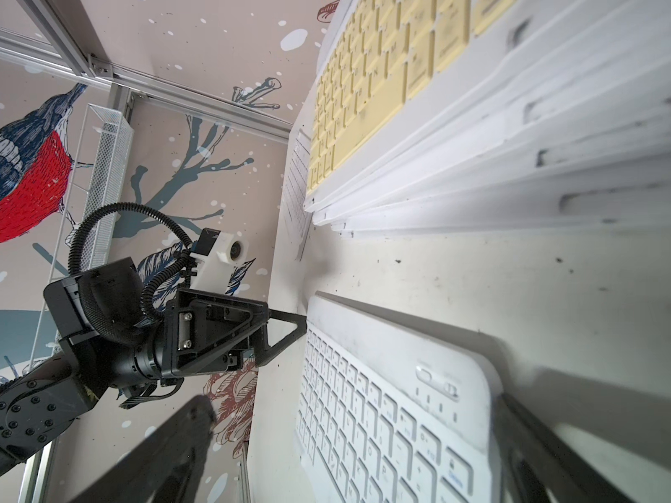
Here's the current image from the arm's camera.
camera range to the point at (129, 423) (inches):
24.7
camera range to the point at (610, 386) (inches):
2.8
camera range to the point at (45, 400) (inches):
10.4
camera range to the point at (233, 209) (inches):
28.1
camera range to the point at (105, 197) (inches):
23.2
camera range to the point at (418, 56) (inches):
4.2
